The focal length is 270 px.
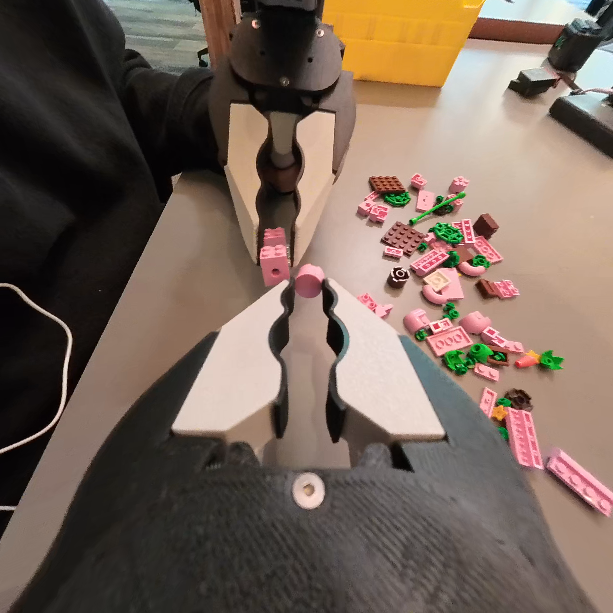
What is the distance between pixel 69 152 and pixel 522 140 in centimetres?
51.2

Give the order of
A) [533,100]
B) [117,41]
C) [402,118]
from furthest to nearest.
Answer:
1. [533,100]
2. [402,118]
3. [117,41]

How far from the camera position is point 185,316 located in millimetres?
208

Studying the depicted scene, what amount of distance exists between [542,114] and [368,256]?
1.402 feet

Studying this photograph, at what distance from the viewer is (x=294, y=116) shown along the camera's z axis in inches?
7.51

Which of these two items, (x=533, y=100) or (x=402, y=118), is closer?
(x=402, y=118)

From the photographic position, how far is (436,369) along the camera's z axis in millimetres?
80

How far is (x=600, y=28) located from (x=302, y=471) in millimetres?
830

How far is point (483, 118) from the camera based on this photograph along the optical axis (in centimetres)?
39.2

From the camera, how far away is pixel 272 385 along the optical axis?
2.95 inches

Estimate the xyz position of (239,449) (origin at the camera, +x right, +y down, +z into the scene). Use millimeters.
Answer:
(-15, 31, 60)

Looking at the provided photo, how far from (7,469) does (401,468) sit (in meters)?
0.24

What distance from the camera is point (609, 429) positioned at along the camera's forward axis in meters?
0.18

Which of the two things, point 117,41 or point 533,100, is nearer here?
point 117,41

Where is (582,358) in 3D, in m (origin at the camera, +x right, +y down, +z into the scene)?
(0.210, 0.039, 0.202)

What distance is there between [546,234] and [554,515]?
0.25m

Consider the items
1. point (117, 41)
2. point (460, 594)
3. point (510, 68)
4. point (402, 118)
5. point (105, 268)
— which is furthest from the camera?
point (510, 68)

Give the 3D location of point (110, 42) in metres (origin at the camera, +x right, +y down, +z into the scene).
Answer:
(-0.184, -0.249, 0.254)

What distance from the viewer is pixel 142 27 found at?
2484 millimetres

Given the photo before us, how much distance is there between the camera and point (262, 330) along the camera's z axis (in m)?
0.10

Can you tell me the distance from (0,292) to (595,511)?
0.37 metres

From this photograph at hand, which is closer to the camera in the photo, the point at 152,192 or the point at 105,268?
the point at 105,268

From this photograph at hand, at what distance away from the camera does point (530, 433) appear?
0.17m
